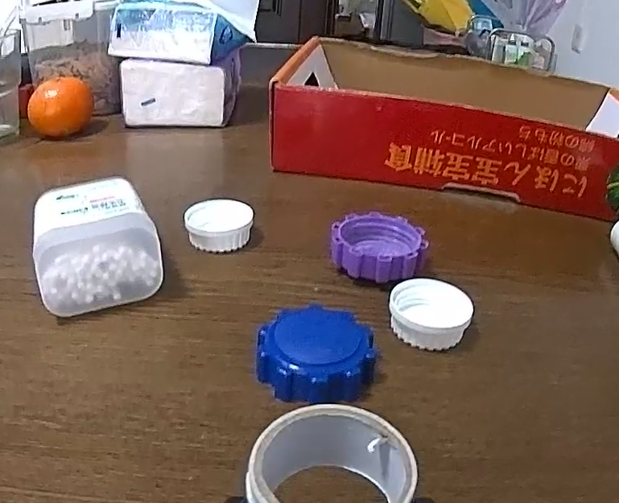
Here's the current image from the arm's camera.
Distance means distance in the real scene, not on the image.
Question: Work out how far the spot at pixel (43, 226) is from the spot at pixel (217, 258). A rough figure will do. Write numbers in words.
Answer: ten centimetres

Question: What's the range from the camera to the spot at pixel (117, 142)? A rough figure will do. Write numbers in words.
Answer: fifty-two centimetres

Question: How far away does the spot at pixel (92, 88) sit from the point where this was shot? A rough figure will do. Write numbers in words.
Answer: fifty-eight centimetres

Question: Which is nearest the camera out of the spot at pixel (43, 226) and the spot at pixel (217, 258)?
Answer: the spot at pixel (43, 226)

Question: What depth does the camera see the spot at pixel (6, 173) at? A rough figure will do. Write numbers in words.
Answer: forty-seven centimetres

